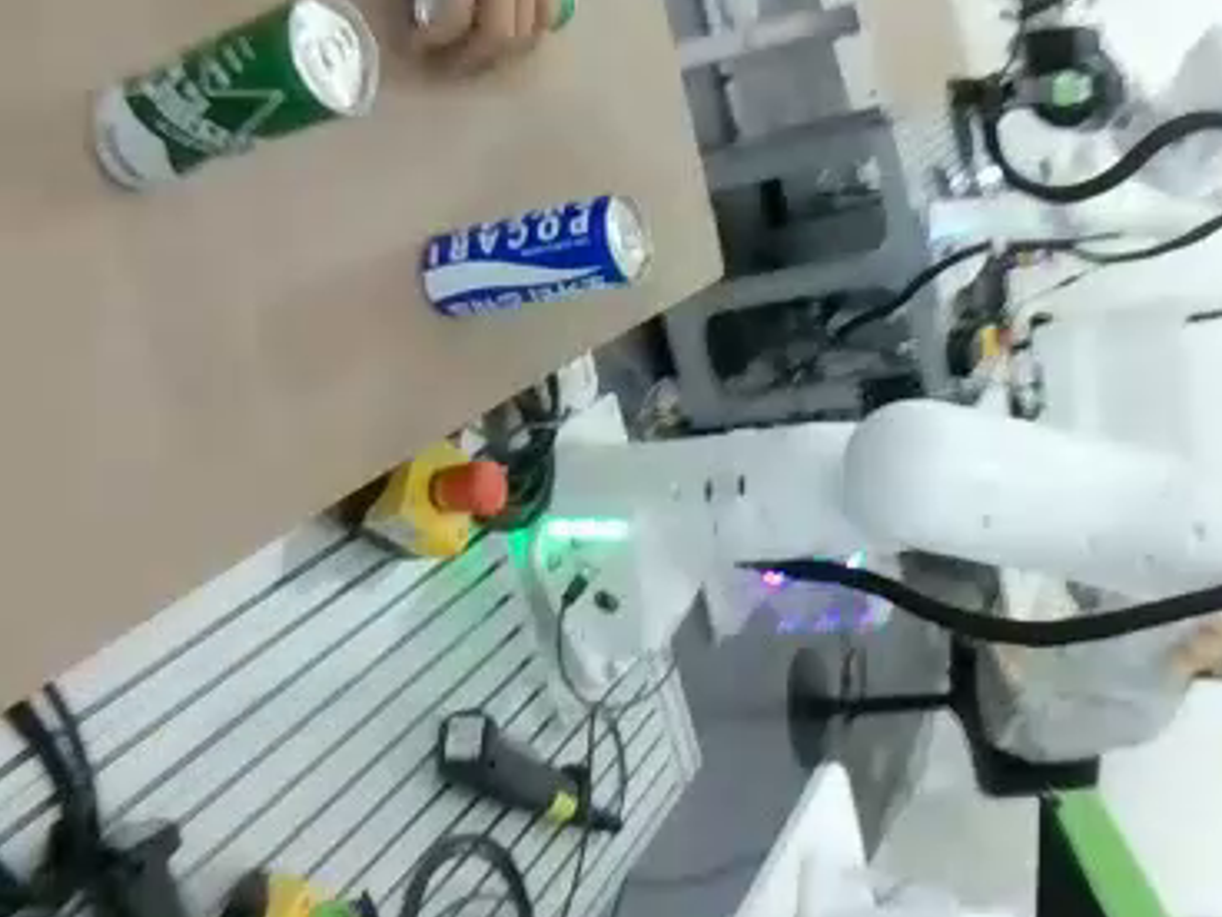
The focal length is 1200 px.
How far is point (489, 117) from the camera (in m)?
0.786
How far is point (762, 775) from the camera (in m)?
3.362
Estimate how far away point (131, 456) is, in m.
0.506
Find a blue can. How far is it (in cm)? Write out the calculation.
Location: (532, 254)
Opposite edges: (423, 281), (647, 233)
Apparent span = sqrt((647 - 423)^2 + (281 - 233)^2) = 229 px
Real span: about 13.8 cm
Depth = focal length * real span / apparent span = 1200 * 13.8 / 229 = 72.3 cm
